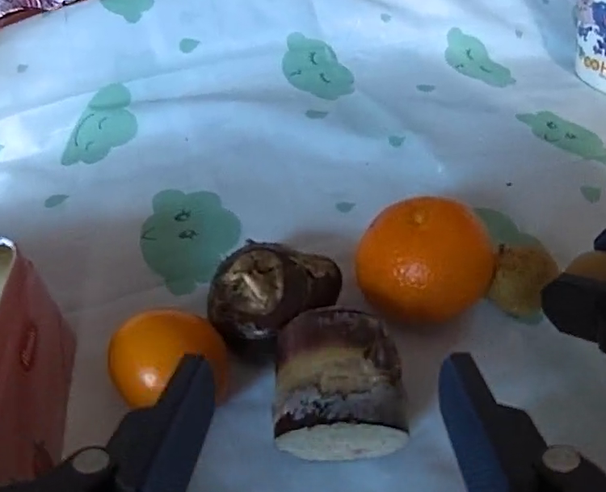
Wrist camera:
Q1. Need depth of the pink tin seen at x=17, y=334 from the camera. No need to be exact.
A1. 5 in

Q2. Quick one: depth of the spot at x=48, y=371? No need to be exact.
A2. 6 in

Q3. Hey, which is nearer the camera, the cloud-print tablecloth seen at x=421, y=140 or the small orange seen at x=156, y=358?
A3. the small orange

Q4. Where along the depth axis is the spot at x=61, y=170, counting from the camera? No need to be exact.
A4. 10 in

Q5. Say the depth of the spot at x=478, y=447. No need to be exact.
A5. 3 in

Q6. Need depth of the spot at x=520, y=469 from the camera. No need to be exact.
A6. 3 in

